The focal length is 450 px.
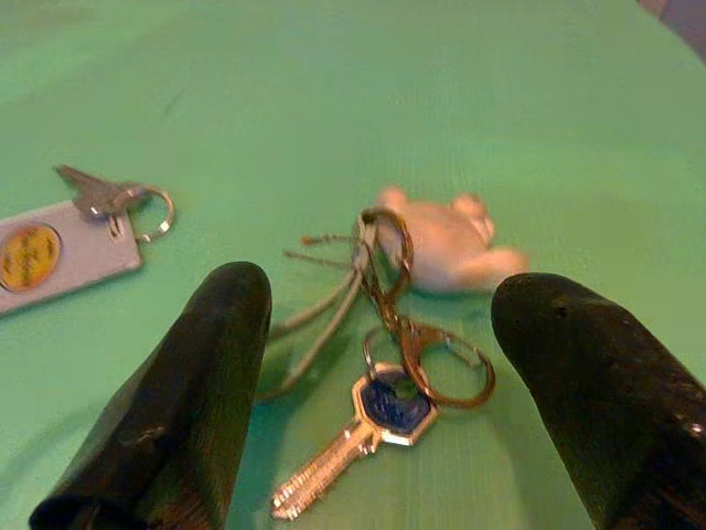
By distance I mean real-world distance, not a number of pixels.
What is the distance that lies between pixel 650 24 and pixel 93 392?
36.7 centimetres

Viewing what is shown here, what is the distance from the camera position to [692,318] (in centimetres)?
12.5

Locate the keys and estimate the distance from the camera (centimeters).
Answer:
(386, 332), 12.2 centimeters

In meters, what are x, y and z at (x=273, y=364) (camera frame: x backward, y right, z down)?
(-0.116, -0.020, 0.028)

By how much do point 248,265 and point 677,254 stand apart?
0.136 m

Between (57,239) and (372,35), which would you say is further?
(372,35)

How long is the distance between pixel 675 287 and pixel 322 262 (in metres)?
0.108

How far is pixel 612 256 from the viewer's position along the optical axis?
0.143 meters

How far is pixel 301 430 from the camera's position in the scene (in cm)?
10.5

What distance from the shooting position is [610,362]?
0.066 m

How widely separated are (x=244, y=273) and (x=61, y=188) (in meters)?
0.121

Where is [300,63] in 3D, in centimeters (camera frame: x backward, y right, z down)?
(-25.8, -2.9, -11.3)

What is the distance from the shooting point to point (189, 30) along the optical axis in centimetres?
30.7

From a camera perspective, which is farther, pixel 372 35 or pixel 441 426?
pixel 372 35

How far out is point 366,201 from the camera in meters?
0.164

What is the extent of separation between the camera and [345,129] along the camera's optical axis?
0.202 meters

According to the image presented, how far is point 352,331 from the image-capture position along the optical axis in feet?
0.402

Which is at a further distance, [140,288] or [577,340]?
[140,288]
